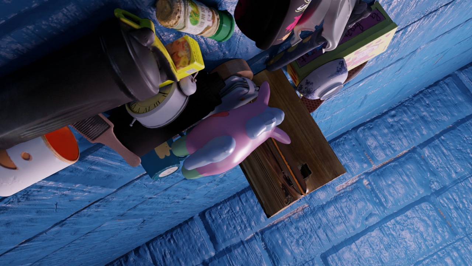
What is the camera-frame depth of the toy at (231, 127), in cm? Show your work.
Opposite edges: (175, 155), (280, 109)
Actual size across the view ≈ 19.0 cm
Apparent size = √((280 - 175)² + (155 - 109)²) = 115 px
Focal length ≈ 340 px
Distance from the camera = focal length · actual size / apparent size = 340 · 19.0 / 115 = 56.2 cm
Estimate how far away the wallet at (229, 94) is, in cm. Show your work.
Opposite edges: (204, 118), (257, 95)
Actual size across the view ≈ 11.3 cm
Apparent size = √((257 - 204)² + (118 - 95)²) = 58 px
Distance from the camera = focal length · actual size / apparent size = 340 · 11.3 / 58 = 66.2 cm
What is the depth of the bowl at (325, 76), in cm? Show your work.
Opposite edges: (298, 92), (345, 61)
Actual size across the view ≈ 11.5 cm
Apparent size = √((345 - 298)² + (92 - 61)²) = 56 px
Distance from the camera = focal length · actual size / apparent size = 340 · 11.5 / 56 = 69.8 cm
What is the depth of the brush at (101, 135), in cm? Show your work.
Opposite edges: (85, 119), (139, 164)
Actual size across the view ≈ 10.7 cm
Apparent size = √((139 - 85)² + (164 - 119)²) = 70 px
Distance from the camera = focal length · actual size / apparent size = 340 · 10.7 / 70 = 52.0 cm
